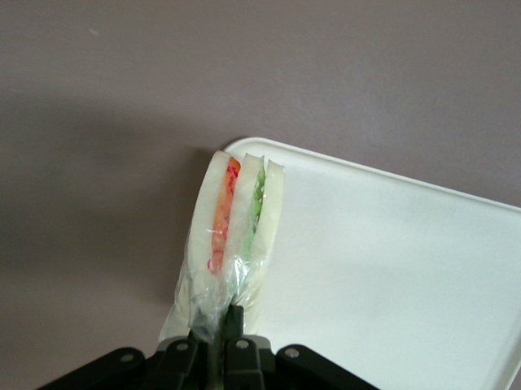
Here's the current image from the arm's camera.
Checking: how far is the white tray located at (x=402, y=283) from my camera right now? Approx. 33.2 cm
